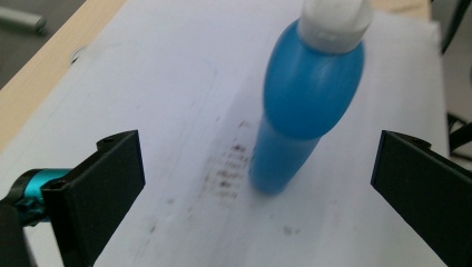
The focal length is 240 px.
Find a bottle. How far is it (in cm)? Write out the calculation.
Location: (313, 73)
Edges: (264, 87), (350, 103)
Apparent span = √((350 - 264)² + (103 - 87)²) = 87 px
True span ≈ 4.9 cm
Distance = focal length × true span / apparent span = 240 × 4.9 / 87 = 13.5 cm
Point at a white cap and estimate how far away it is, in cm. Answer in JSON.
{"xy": [335, 20], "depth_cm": 10.8}
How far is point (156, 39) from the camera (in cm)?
36.6
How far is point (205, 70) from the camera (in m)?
0.34
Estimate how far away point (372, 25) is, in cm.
38.4
